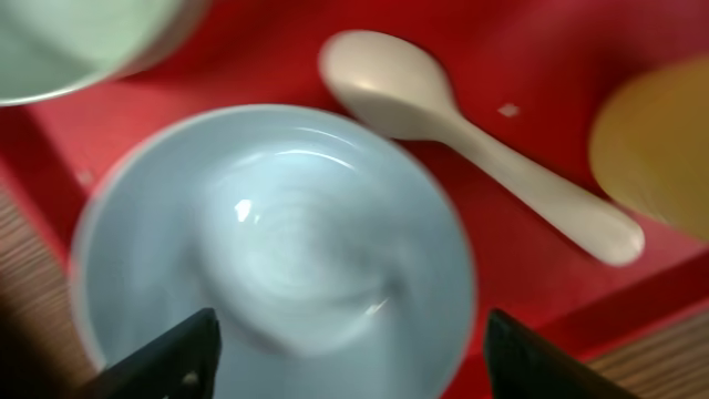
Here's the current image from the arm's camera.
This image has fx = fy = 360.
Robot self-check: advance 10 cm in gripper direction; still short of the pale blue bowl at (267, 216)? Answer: no
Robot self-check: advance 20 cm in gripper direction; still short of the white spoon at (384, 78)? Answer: no
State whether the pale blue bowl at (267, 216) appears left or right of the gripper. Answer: left
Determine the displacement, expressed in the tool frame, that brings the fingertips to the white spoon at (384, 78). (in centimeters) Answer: 1.2 to the right, 5.5 up and 6.6 forward
